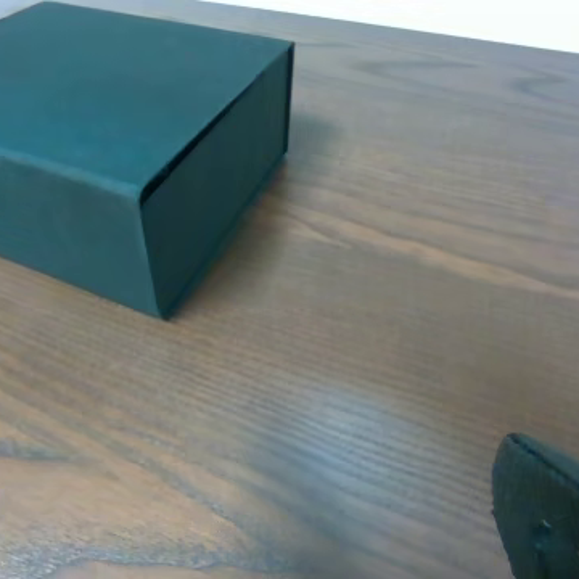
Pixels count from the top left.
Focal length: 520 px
Q: Horizontally speaking, is the box at (69, 139) right of the tool tip?
A: nope
Q: quick one: wrist camera frame, up or down for the fingers to point at the box at (69, 139)
A: In the gripper's camera frame, the direction toward the box at (69, 139) is up.
Q: How far forward must the end effector still travel before its fingertips come level with the box at (69, 139)?
A: Moving straight along its axis, the tool tip reaches the level of the box at (69, 139) after 17.8 centimeters.
